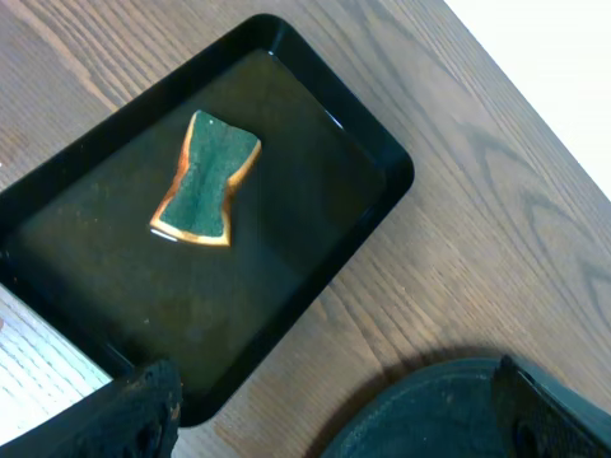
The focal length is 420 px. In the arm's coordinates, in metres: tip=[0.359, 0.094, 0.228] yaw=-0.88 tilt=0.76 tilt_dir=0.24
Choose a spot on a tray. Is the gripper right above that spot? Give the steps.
Tray: pixel (148, 298)
Where the gripper would land: (213, 335)
Error right in the image: about -0.047 m
Error up in the image: about 0.026 m
Image right, in the arm's axes = (cos(yaw), sin(yaw)) = (cos(-0.88), sin(-0.88)) = (0.637, -0.771)
Image up, in the arm's axes = (-sin(yaw), cos(yaw)) = (0.771, 0.637)
Move = error right * image right + error up * image up = -0.047 * (0.637, -0.771) + 0.026 * (0.771, 0.637) = (-0.010, 0.053) m
Target = tip + move = (0.359, 0.094) + (-0.010, 0.053) = (0.349, 0.147) m
Length of the move = sqrt((-0.010)^2 + 0.053^2) = 0.054 m
Lined up (within 0.02 m)? 0.054 >= 0.02, so no
